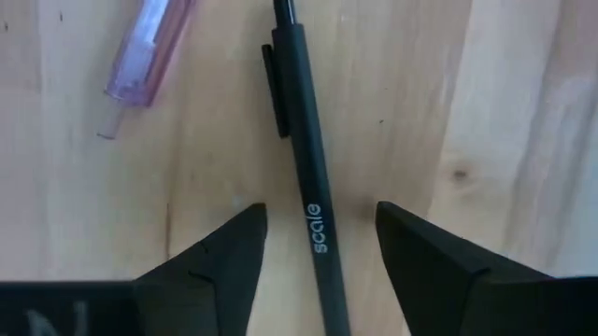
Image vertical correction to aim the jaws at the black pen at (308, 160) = up
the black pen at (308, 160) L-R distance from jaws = left 0.7 cm
